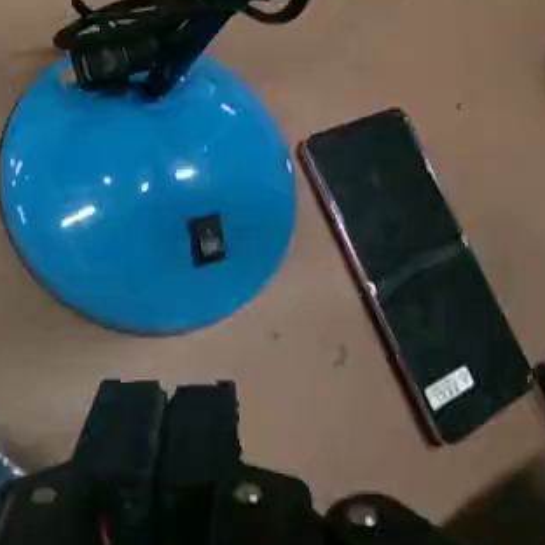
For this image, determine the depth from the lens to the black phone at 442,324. 13.6 in
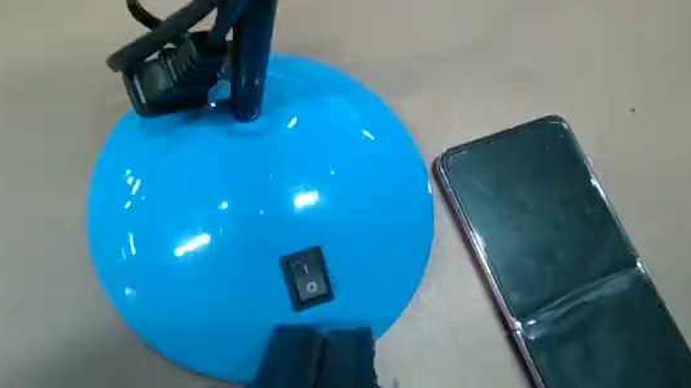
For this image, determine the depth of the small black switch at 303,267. 7.5 in
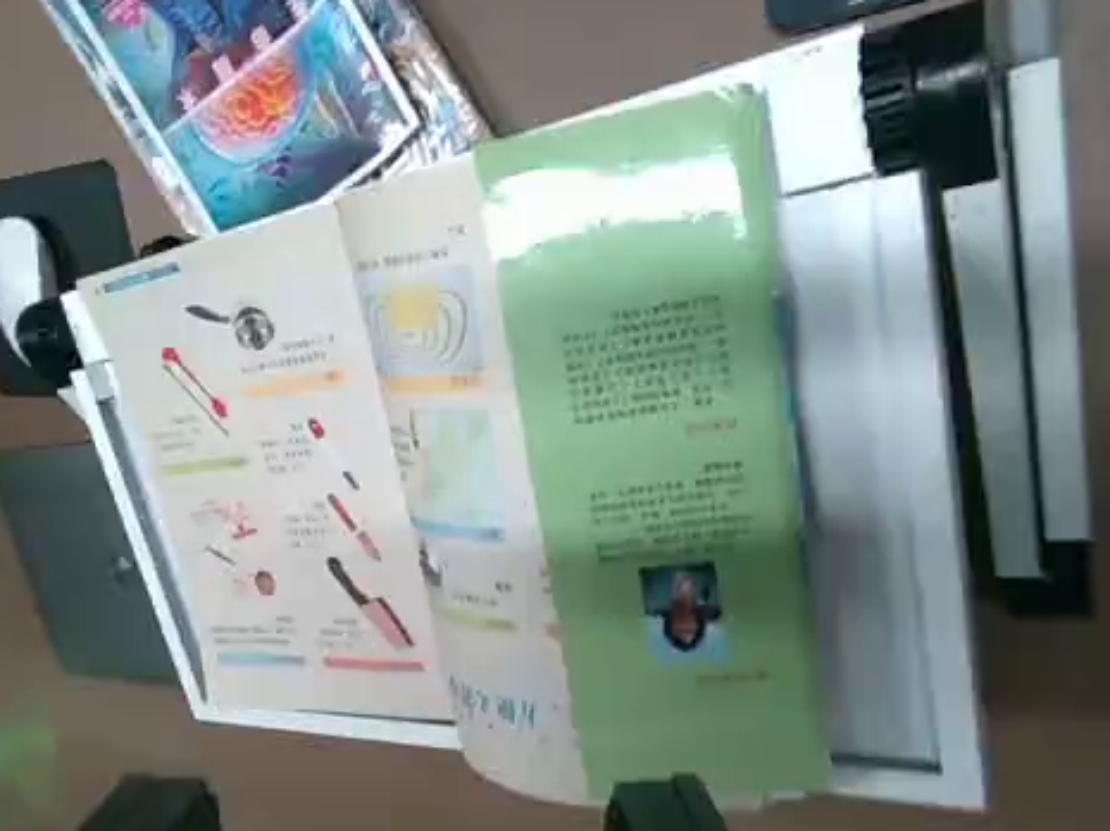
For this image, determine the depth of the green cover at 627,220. 11.4 in
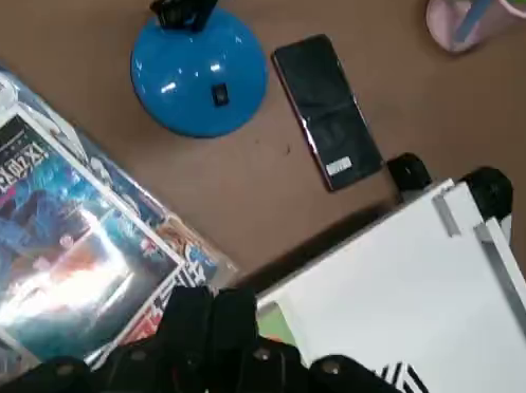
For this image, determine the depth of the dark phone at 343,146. 17.8 in
